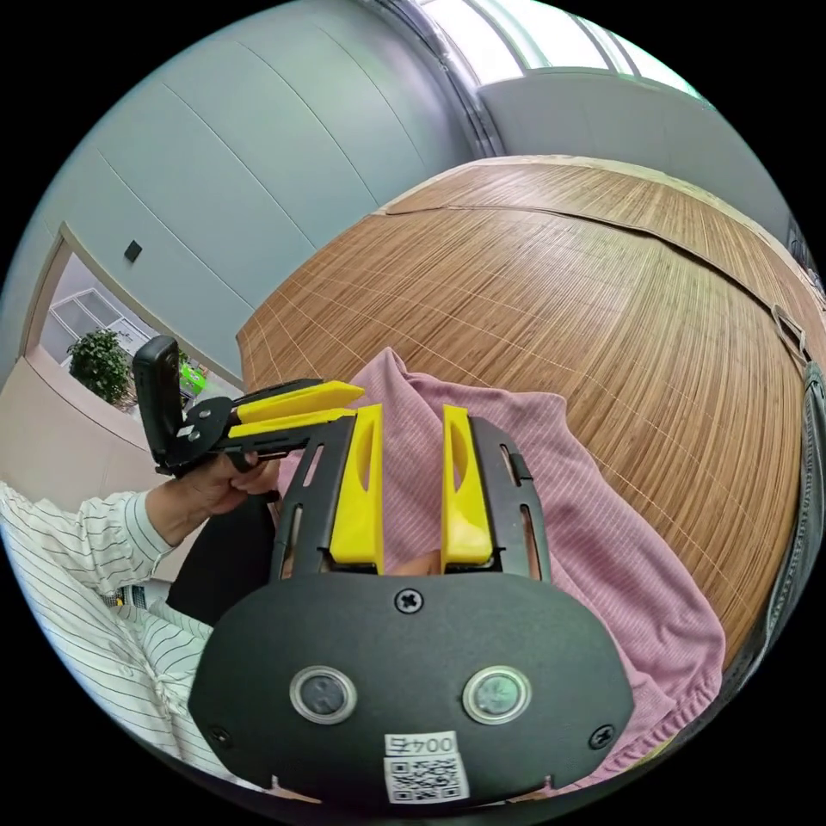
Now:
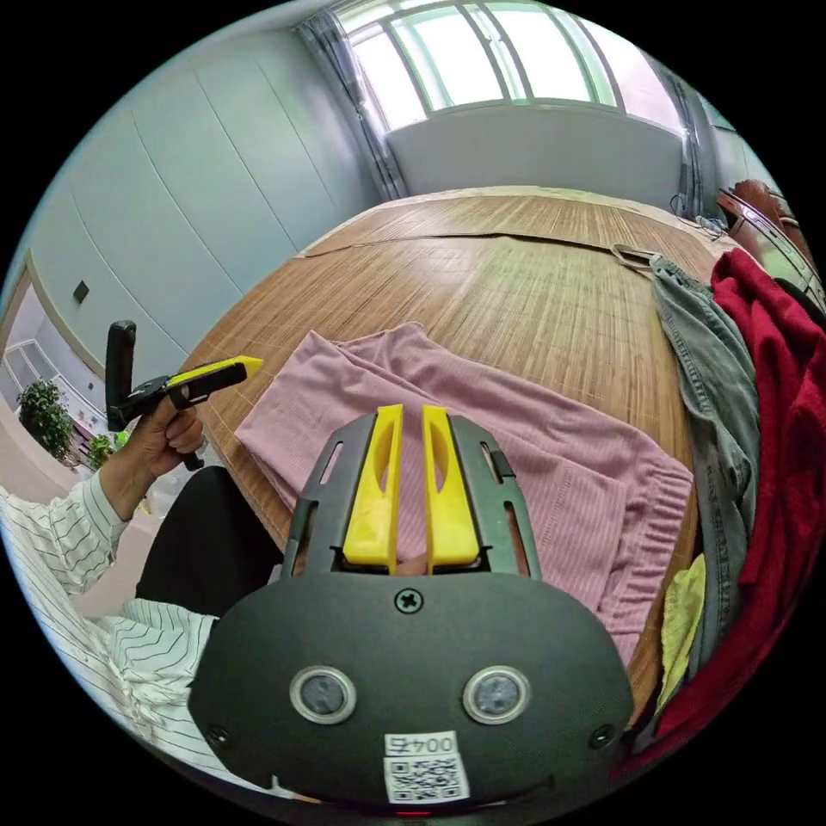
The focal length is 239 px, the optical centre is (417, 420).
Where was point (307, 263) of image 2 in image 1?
[388, 223]
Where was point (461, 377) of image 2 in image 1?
[608, 527]
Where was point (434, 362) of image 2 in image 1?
[576, 487]
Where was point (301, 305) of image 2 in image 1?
[377, 282]
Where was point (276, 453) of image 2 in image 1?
hidden
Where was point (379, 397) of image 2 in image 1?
hidden
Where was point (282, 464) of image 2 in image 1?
hidden
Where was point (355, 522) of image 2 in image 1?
moved
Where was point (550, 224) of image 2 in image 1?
[698, 236]
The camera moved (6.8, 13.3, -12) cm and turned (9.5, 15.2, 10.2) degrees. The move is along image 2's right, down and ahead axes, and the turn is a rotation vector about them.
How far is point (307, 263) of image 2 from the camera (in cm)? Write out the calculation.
In image 1: (388, 223)
Lens distortion: too large to triangulate
Estimated depth ~ 87.3 cm
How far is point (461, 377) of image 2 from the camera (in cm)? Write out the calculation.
In image 1: (608, 527)
Lens distortion: too large to triangulate
Estimated depth ~ 27.9 cm
